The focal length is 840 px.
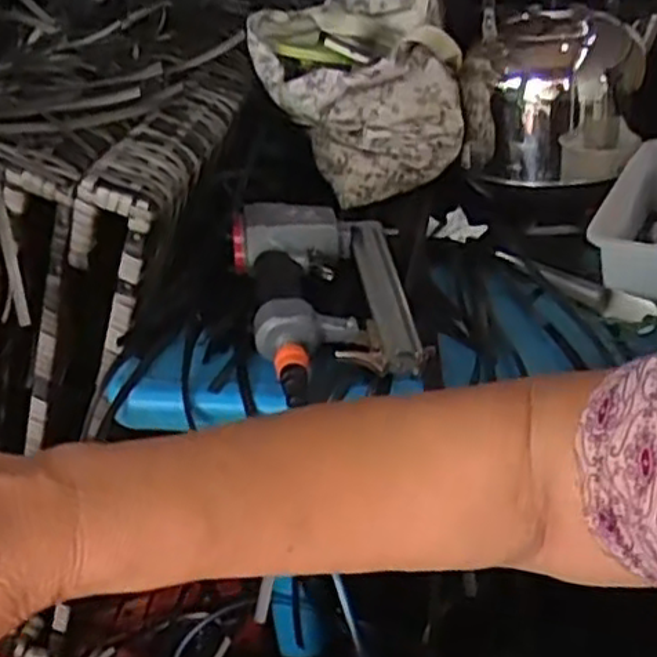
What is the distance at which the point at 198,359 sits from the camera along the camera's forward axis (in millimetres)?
758

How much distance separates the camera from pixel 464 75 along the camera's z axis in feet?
3.111

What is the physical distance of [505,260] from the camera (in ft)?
2.771

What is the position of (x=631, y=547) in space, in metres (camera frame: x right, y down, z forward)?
(0.122, 0.088, 0.335)

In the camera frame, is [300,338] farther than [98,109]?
No

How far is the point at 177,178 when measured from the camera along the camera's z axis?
0.720 metres

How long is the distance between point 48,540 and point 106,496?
0.083 ft

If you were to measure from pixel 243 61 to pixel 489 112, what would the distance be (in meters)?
0.282

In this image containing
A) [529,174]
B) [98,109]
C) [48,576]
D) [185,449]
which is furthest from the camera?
[529,174]

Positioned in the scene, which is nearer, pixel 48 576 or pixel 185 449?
pixel 48 576

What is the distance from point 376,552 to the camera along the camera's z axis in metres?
0.350

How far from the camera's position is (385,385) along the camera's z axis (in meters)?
0.693

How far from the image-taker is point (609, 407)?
1.079ft

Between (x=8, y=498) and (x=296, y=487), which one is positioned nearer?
(x=8, y=498)

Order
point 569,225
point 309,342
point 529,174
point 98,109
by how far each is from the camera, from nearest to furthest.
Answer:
1. point 309,342
2. point 98,109
3. point 569,225
4. point 529,174

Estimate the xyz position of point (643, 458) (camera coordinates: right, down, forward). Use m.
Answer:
(0.117, 0.048, 0.310)

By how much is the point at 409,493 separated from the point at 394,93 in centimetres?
63.5

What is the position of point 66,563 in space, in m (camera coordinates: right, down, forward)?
(-0.089, 0.080, 0.286)

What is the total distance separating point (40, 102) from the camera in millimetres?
800

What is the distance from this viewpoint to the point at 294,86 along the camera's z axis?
0.886 meters

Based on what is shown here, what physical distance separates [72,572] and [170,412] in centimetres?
41.7

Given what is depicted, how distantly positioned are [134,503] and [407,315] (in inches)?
18.32

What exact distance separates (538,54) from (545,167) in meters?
0.240
